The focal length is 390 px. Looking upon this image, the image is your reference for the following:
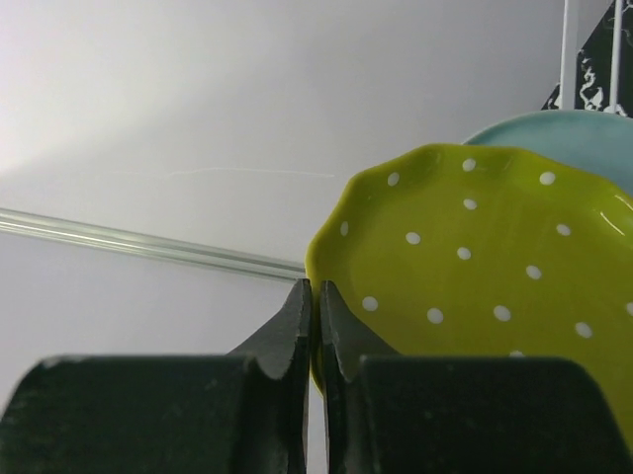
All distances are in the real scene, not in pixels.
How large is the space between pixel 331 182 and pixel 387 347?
1.706 ft

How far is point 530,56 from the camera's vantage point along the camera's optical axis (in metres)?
0.443

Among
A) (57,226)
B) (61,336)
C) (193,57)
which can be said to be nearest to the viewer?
(193,57)

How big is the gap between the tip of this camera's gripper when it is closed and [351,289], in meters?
0.026

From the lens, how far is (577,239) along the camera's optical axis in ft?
0.657

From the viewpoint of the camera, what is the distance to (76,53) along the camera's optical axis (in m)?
0.466

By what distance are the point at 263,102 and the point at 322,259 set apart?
39.6 cm

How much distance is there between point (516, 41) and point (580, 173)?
11.86 inches

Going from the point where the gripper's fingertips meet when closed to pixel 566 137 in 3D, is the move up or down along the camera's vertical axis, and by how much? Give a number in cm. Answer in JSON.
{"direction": "up", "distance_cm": 8.7}

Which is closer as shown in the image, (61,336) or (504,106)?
(504,106)

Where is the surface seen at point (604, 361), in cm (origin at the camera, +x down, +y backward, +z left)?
(5.2, -16.6, -12.3)

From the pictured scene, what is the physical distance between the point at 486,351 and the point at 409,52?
38.6 centimetres

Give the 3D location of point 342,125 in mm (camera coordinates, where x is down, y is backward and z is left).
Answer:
(-156, -521, -30)

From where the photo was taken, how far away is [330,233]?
170 millimetres

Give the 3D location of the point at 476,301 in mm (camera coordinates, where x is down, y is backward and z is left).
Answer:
(28, -180, -73)

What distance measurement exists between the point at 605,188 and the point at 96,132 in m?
0.598

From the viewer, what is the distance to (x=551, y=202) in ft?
0.692

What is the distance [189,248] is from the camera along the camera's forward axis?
2.341ft

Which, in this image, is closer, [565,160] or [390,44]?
[565,160]

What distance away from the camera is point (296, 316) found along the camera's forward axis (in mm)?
105

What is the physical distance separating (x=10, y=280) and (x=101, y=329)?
0.184 m

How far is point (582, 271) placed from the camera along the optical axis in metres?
0.191

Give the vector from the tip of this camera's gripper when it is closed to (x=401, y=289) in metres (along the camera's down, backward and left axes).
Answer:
(0.003, -0.028, -0.039)

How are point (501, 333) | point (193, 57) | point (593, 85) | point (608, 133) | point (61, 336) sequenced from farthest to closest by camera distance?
point (61, 336), point (193, 57), point (593, 85), point (608, 133), point (501, 333)

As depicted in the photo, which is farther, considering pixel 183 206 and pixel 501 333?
pixel 183 206

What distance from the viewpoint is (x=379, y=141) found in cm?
53.5

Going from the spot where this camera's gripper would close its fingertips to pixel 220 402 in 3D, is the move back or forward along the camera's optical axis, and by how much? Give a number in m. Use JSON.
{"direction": "back", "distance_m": 0.118}
